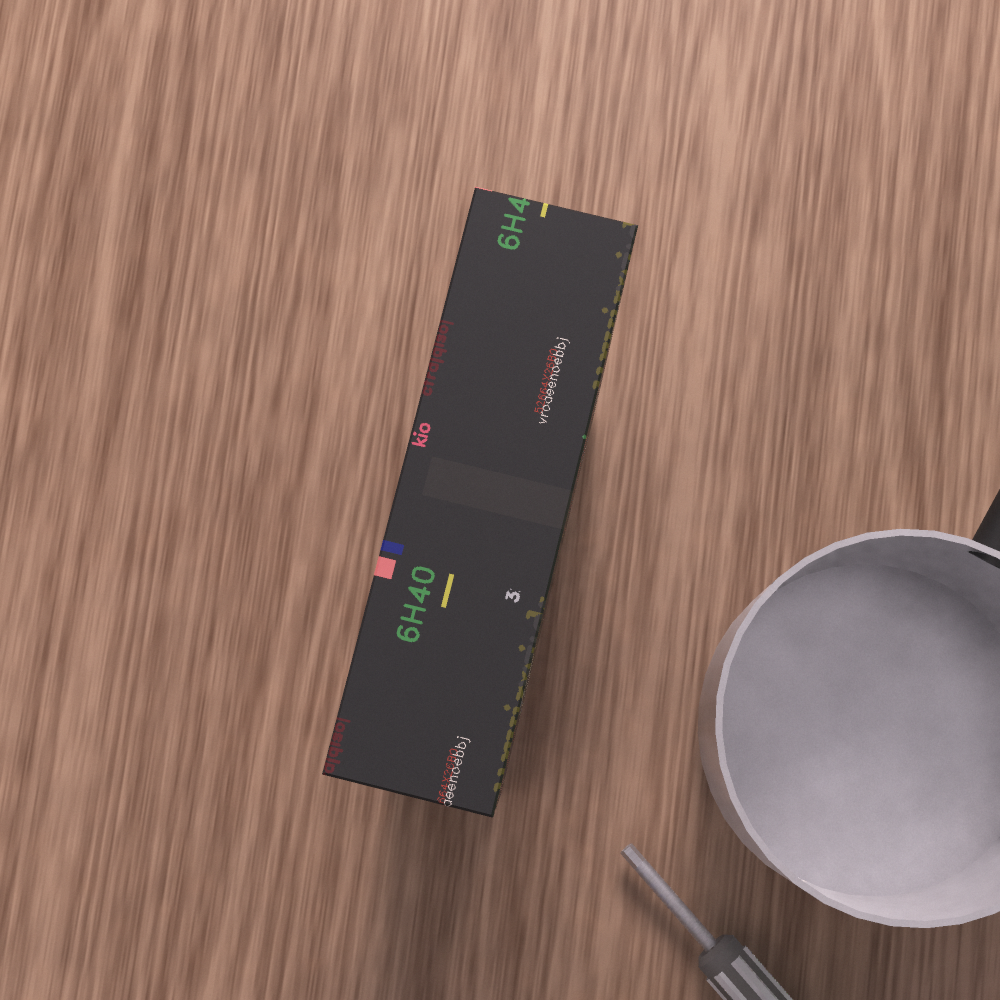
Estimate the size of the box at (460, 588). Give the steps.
Real size ≈ 19.3 cm
Edge pixels: (408, 795), (557, 206)
Size in the image = √((557 − 408)² + (795 − 206)²) = 608 px
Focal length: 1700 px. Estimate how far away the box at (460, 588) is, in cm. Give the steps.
Depth = focal length × real size ÷ size in the image = 1700 × 19.3 ÷ 608 = 54.0 cm
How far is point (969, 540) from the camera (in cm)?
74.1
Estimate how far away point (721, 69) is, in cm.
87.3
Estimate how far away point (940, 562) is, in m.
0.790
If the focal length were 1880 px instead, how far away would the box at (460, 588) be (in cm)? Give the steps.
Depth = focal length × real size ÷ size in the image = 1880 × 19.3 ÷ 608 = 59.7 cm
